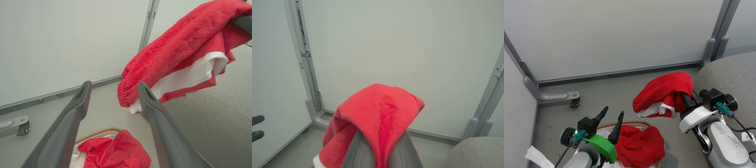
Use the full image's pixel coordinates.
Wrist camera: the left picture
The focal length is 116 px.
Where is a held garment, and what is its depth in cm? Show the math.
Position in the image: (180, 49)
Endpoints: (167, 29), (213, 85)
Size in the image = √((213 − 167)² + (85 − 29)²) = 72 px
Physical size ≈ 9.7 cm
Depth = focal length × physical size / size in the image = 116 × 9.7 / 72 = 15.6 cm
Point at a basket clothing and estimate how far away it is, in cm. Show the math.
Position in the image: (115, 153)
Endpoints: (77, 148), (143, 148)
Size in the image = 143 − 77 = 66 px
Physical size ≈ 22.2 cm
Depth = focal length × physical size / size in the image = 116 × 22.2 / 66 = 39.0 cm
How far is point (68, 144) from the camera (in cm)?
6.3
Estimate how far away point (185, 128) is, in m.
0.444
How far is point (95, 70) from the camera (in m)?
0.731
